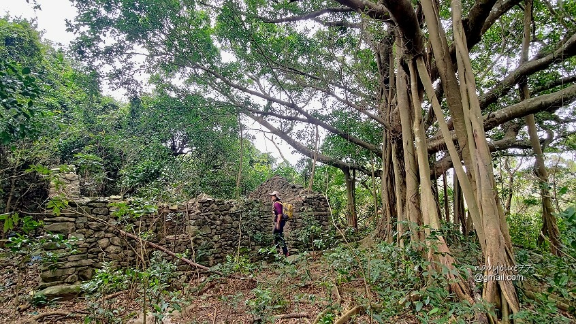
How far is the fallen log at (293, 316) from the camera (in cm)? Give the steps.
Opposite edges: (273, 317), (308, 315)
True size ≈ 39.7 cm
Apparent size = √((308 - 273)² + (317 - 315)²) = 35 px
Focal length ≈ 260 px
Distance = focal length × true size / apparent size = 260 × 39.7 / 35 = 294.9 cm
